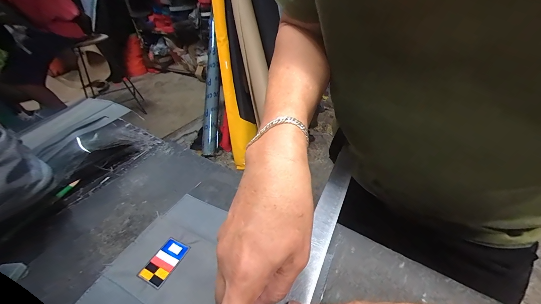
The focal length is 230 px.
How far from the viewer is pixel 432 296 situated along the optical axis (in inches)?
8.68

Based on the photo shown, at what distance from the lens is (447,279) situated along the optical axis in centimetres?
23.1

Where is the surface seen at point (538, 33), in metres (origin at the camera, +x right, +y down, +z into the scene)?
(0.180, -0.080, 0.153)

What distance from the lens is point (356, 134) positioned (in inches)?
13.55

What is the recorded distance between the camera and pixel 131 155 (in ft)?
1.539

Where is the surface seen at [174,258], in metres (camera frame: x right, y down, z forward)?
(-0.111, 0.124, 0.265)

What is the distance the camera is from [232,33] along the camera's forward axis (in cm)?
160.0

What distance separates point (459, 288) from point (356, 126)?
21.2 cm

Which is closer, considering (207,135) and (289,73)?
(289,73)

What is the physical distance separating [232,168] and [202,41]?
4.114ft

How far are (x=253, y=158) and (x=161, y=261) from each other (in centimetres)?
17.7

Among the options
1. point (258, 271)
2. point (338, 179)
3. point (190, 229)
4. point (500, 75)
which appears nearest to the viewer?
point (258, 271)

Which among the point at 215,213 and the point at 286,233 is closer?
the point at 286,233

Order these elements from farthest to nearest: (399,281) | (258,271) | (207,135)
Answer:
(207,135)
(399,281)
(258,271)

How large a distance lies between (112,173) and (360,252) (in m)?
0.408

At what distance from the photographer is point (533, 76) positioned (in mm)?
172

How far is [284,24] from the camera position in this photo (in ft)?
0.999

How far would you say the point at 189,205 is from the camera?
1.058 ft

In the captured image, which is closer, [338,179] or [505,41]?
[505,41]

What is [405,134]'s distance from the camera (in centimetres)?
29.4

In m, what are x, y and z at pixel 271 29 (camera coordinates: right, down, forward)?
(0.004, -0.902, 1.677)

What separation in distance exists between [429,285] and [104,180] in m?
0.473

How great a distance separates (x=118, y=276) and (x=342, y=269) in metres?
0.245
